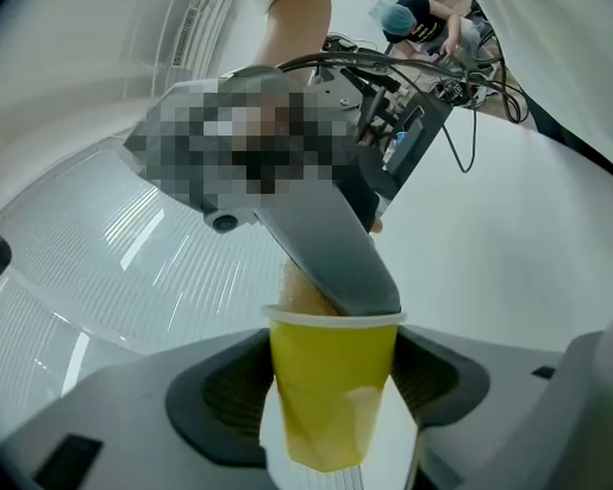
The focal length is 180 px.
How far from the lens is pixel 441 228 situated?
250 mm

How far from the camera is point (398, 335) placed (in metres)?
0.072

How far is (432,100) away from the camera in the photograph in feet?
1.524

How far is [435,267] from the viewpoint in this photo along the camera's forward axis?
0.248 meters

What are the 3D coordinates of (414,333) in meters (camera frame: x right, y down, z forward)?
(0.047, 0.040, 0.067)

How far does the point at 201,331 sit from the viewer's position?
1.366 feet

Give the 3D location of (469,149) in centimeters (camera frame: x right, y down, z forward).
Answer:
(26.7, -16.1, 20.6)

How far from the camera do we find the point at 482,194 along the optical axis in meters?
0.183

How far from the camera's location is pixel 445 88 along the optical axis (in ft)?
2.128

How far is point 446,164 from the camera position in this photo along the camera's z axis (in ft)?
0.828

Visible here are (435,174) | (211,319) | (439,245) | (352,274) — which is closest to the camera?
(352,274)

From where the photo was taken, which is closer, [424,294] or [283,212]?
[283,212]

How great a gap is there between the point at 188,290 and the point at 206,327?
0.405 feet

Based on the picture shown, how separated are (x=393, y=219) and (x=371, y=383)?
1.229 ft

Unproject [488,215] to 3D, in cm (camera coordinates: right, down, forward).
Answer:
(24.6, -3.9, 17.2)

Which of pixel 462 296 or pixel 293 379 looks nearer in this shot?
pixel 293 379

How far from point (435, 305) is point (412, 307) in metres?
0.046

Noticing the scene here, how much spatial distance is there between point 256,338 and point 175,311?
1.622 ft

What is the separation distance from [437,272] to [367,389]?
10.14 inches

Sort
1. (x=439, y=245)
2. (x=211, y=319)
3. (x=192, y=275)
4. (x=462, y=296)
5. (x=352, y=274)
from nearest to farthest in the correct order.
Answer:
(x=352, y=274) < (x=462, y=296) < (x=439, y=245) < (x=211, y=319) < (x=192, y=275)

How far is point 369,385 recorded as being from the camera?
0.061 metres

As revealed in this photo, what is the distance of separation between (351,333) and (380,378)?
0.030 meters
